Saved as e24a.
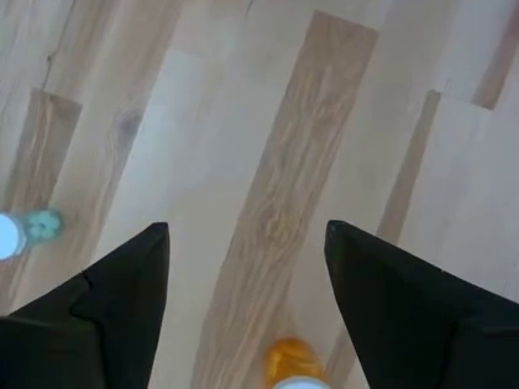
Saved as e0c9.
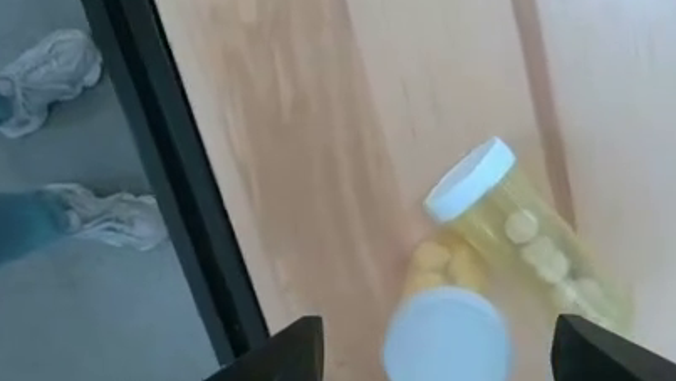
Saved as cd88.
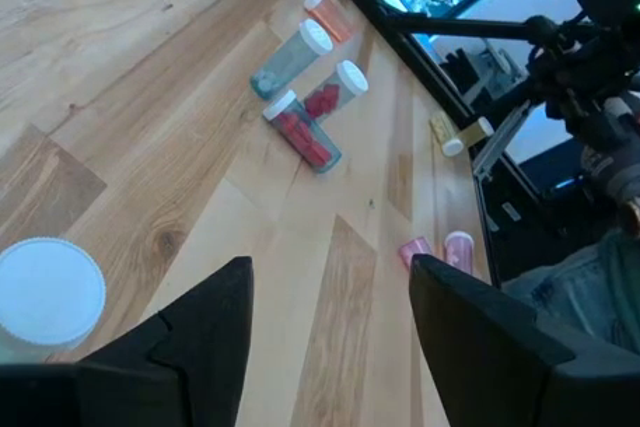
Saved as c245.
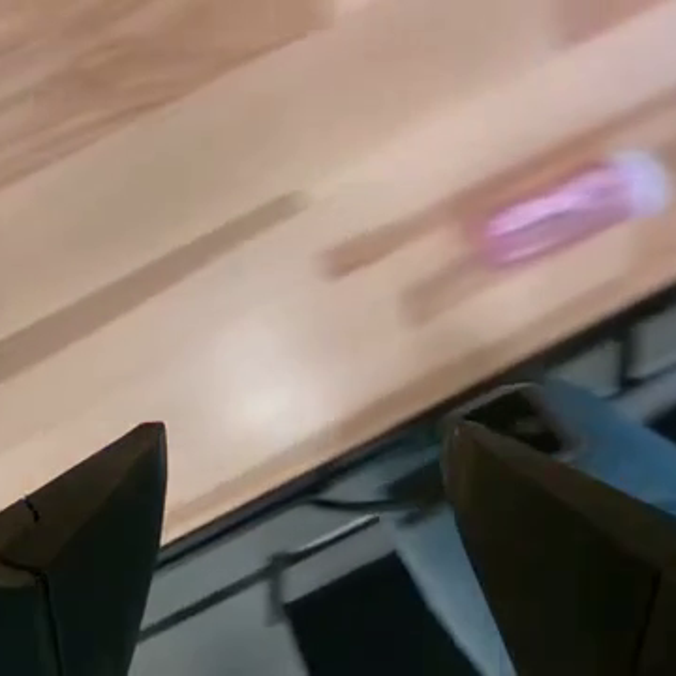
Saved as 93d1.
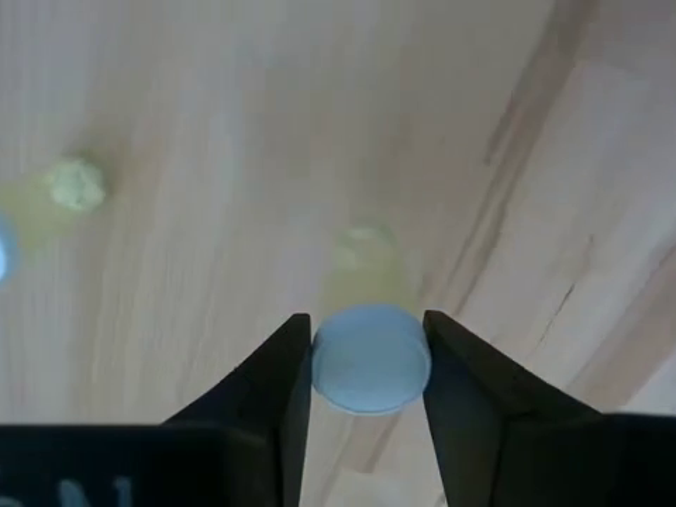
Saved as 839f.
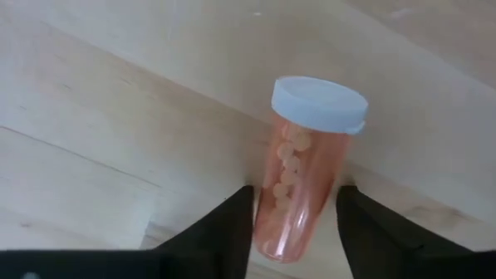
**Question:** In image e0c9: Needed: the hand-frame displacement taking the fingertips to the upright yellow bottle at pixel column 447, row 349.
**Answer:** 0.1 cm right, 0.3 cm down and 0.0 cm forward in the hand's frame.

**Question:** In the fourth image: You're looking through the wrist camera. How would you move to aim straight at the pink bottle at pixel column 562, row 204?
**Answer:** Slide 11.0 cm right and 2.7 cm up.

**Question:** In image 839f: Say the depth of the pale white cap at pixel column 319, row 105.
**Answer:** 7.7 cm from the camera.

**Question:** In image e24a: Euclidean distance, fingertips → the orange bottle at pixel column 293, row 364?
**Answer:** It's 17.2 cm.

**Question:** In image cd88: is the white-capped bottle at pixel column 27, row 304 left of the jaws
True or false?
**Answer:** true

